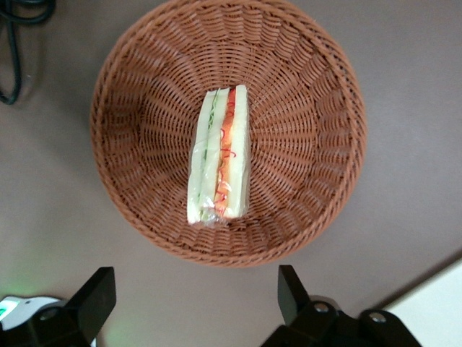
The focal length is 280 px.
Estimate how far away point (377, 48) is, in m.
0.31
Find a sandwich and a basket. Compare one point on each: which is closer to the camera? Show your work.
Sandwich: pixel (218, 155), depth ~ 26.5 cm
Basket: pixel (123, 95), depth ~ 31.3 cm
Depths: 26.5 < 31.3
Closer to the camera: sandwich
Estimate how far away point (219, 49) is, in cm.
31.2
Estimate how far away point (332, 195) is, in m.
0.31
